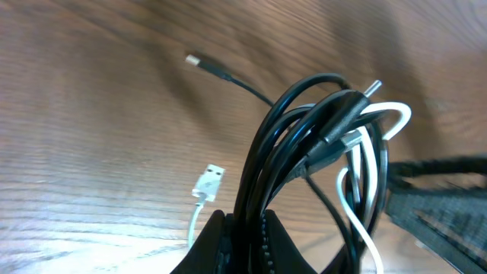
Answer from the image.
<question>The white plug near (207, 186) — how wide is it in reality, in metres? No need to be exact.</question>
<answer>That'd be about 0.02m.</answer>
